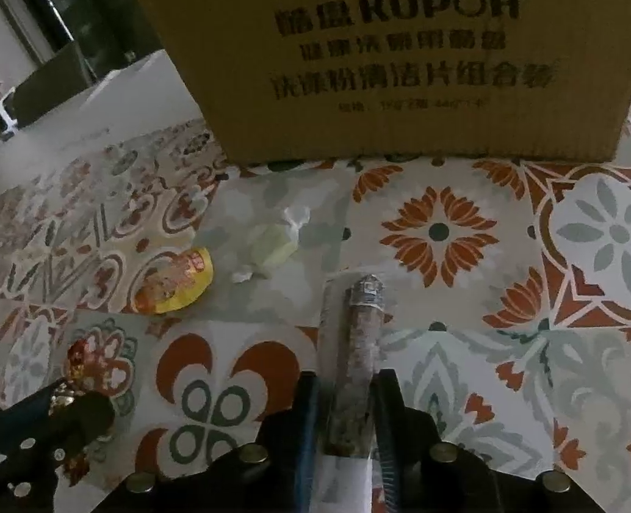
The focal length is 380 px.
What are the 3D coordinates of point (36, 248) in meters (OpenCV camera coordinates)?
(-0.274, -0.012, 0.296)

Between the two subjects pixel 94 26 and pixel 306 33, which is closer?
pixel 306 33

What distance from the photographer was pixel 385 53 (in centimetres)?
14.7

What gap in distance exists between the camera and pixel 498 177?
17.5 centimetres

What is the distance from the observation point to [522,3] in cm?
10.6

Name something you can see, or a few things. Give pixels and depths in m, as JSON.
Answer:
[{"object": "sausage stick", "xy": [355, 347], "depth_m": 0.117}, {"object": "box", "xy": [401, 41], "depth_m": 0.140}]

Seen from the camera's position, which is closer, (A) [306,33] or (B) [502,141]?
(A) [306,33]

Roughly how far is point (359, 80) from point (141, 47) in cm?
179.3

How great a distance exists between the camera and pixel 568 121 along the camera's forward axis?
0.471ft

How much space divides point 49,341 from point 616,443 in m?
0.32

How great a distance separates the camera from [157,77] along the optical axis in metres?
0.46

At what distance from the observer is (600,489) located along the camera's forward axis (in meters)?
0.08

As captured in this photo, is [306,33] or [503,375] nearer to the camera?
[503,375]

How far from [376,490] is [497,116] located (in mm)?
169

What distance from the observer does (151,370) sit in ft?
0.56

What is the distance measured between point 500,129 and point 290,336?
141 millimetres

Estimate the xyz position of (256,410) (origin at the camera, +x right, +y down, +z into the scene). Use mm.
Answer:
(-25, 62, 144)

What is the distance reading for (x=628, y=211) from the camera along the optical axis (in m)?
0.14
